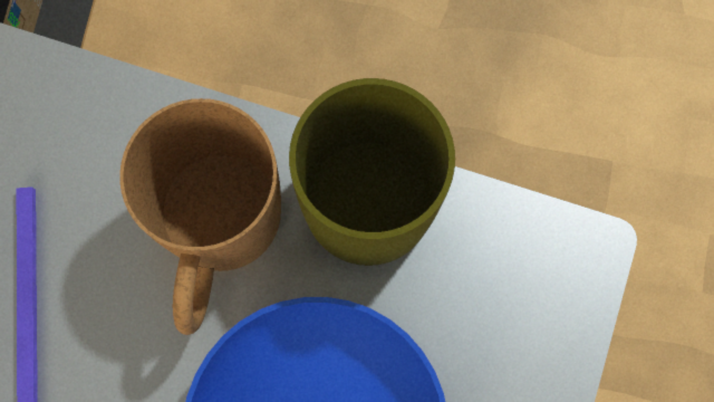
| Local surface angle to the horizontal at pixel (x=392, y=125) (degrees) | 88 |
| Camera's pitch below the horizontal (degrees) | 77 |
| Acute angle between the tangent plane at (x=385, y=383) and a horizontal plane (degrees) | 32 |
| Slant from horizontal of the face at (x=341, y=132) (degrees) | 88 |
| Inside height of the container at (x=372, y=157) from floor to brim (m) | 0.10 |
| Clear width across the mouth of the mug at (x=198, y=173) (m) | 0.07 |
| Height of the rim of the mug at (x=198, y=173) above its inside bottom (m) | 0.09 |
